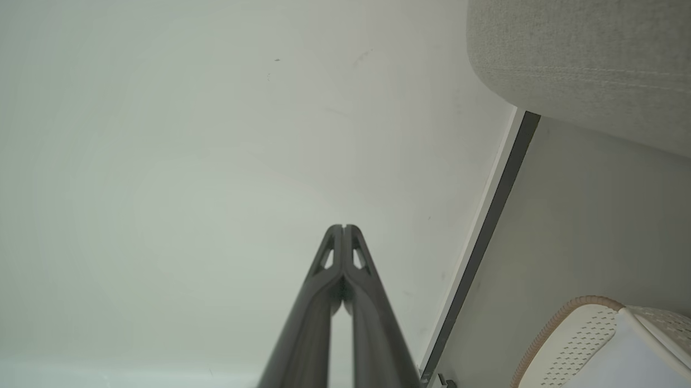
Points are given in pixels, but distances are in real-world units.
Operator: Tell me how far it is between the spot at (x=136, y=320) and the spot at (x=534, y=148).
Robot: 1.227 m
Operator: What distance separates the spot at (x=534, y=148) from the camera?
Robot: 0.644 m
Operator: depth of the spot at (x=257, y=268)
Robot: 0.756 m
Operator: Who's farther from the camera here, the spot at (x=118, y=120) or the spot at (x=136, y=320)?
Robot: The spot at (x=136, y=320)
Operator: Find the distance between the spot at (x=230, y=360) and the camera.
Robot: 0.912 m
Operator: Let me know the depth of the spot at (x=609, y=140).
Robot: 0.469 m
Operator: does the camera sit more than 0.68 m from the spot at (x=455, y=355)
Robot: Yes
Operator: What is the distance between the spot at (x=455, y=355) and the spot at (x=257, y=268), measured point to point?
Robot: 0.715 m
